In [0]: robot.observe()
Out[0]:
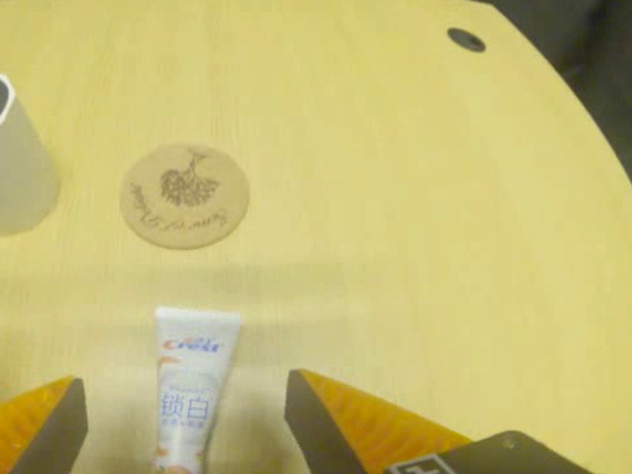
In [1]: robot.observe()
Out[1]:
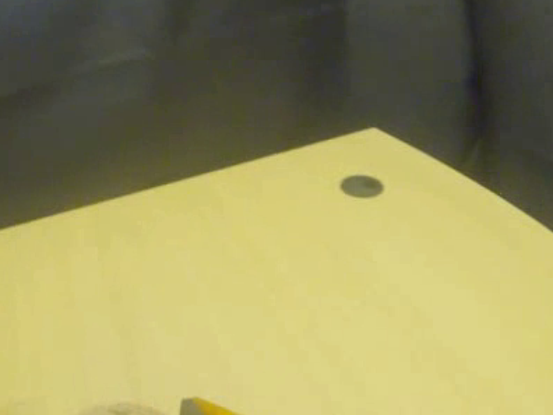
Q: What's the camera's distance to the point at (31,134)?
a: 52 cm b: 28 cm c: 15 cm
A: a
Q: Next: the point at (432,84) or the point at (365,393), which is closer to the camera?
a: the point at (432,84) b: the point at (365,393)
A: b
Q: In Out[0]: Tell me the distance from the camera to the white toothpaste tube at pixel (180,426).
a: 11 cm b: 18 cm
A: b
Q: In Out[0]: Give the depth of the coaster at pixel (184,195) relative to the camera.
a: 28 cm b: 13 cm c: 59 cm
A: a
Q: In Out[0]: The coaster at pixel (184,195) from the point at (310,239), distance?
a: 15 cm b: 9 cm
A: b
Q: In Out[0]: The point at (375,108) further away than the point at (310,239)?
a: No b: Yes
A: b
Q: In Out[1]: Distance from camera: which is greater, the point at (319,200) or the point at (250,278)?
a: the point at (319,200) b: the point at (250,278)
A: a
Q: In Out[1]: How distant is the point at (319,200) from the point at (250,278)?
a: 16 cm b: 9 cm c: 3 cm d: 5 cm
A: a
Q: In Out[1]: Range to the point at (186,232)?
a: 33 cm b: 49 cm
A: b
